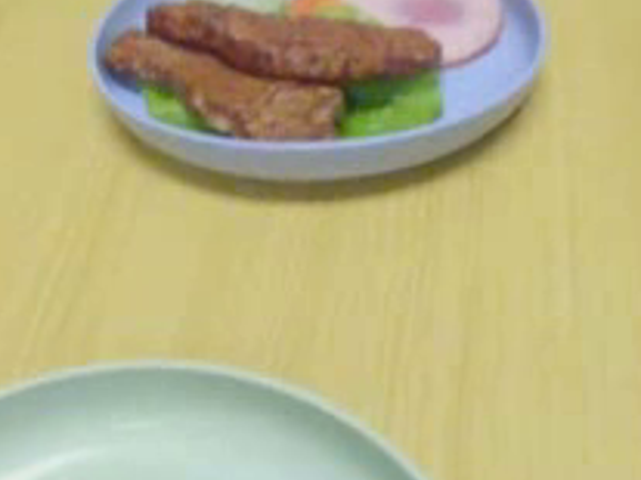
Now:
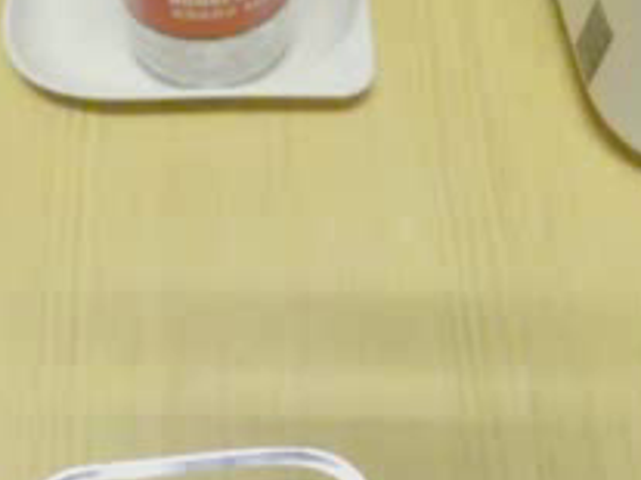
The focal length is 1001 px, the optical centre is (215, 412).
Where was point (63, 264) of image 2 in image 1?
out of view
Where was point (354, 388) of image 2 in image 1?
out of view
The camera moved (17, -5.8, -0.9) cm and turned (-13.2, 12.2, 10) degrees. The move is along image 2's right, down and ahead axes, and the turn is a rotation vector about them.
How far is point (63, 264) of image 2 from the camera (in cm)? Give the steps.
Same point in image 1: out of view, so can't triangulate
Depth by eye: about 32.3 cm
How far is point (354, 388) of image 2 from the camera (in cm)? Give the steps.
Same point in image 1: out of view, so can't triangulate
Depth by eye: about 30.5 cm
